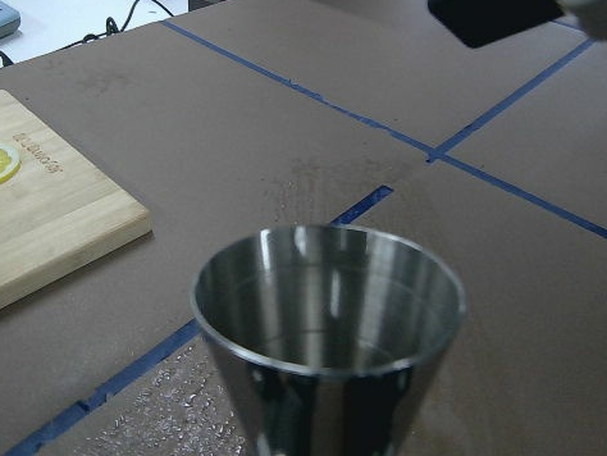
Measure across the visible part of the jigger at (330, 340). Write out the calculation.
Physical size ≈ 4.2 cm
Endpoints: (205, 340), (455, 340)
Apparent size = 455 - 205 = 250 px
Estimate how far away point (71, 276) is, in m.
0.383
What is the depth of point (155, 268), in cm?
39.1
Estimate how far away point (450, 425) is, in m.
0.305
